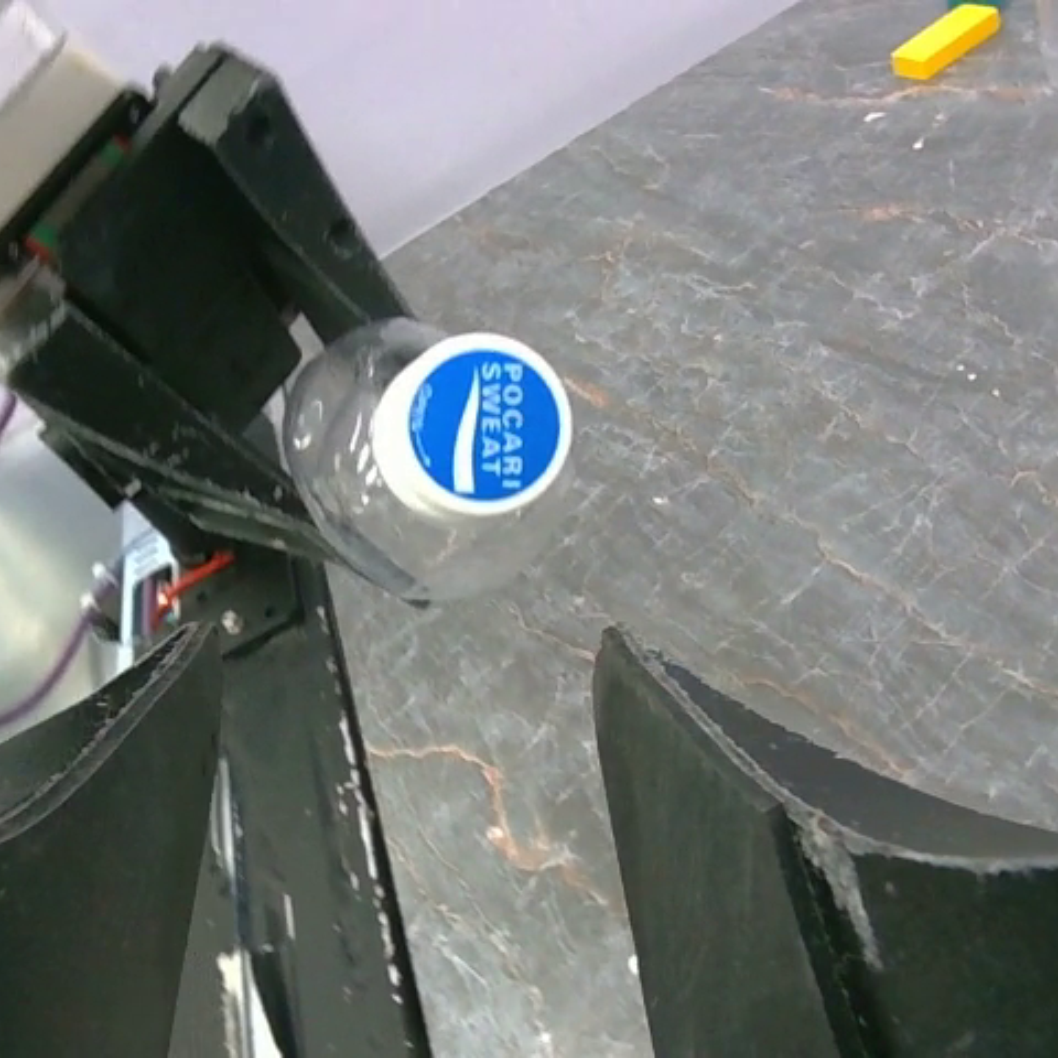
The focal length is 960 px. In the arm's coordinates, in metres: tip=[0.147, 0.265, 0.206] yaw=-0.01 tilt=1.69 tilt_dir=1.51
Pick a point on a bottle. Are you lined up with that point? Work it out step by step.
Bottle: at (426, 428)
Where the gripper would land, going straight down: (725, 1037)
Offset right in the picture ≈ 0.014 m, after correcting for the viewing angle (in raw pixels, the point is left of the landing spot)
Offset up in the picture ≈ 0.022 m
Picture right, in the arm's axes = (cos(yaw), sin(yaw)) = (cos(-0.01), sin(-0.01)) = (1.000, -0.010)
Picture up, in the arm's axes = (-sin(yaw), cos(yaw)) = (0.010, 1.000)
Move = offset right × picture right + offset up × picture up = 0.014 × (1.000, -0.010) + 0.022 × (0.010, 1.000) = (0.014, 0.022) m
Goal = tip + move = (0.147, 0.265) + (0.014, 0.022) = (0.161, 0.287) m
Length of the move = √(0.014² + 0.022²) = 0.026 m
Lined up (within 0.02 m)? 0.026 ≥ 0.02, so no
